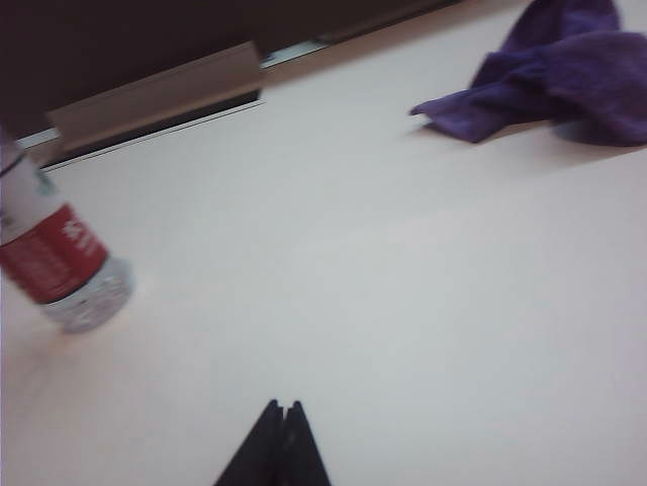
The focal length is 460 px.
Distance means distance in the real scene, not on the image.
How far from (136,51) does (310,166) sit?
1.456 ft

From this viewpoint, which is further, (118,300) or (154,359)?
(118,300)

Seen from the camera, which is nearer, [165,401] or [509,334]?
[509,334]

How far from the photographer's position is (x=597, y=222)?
0.881 ft

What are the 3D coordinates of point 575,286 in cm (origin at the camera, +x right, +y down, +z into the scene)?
(12.8, 2.3, 24.0)

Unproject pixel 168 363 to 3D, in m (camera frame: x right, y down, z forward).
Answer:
(-0.102, 0.078, 0.293)

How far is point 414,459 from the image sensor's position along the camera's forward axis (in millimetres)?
200

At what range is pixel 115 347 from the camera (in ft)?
1.06

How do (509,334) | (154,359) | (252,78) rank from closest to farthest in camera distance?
1. (509,334)
2. (154,359)
3. (252,78)

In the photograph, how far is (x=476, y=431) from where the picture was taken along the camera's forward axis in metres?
0.20

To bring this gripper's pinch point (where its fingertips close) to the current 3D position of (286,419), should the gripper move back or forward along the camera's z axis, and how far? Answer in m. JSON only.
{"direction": "forward", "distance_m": 0.135}

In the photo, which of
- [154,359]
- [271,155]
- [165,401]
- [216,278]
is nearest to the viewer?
[165,401]

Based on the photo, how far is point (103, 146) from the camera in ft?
2.27

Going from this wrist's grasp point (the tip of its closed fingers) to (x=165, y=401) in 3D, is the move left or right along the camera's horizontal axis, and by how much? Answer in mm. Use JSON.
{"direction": "left", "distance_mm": 87}

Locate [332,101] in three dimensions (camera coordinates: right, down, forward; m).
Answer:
(0.003, -0.164, 0.540)

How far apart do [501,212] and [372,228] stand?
0.288 ft

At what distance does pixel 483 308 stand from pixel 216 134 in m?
0.44

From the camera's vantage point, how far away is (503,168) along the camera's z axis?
337 millimetres

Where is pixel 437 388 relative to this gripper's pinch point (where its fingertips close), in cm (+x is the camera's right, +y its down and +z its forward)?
(6.1, 3.3, 12.6)

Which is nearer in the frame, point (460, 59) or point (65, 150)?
point (460, 59)

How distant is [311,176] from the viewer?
0.42 metres

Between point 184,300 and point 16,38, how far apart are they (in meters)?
0.61

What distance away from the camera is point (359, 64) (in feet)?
1.99

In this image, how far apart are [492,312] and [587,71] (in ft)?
0.61

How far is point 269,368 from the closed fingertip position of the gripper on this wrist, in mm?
174

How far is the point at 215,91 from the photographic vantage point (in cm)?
70.2

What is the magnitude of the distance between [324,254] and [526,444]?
6.96 inches
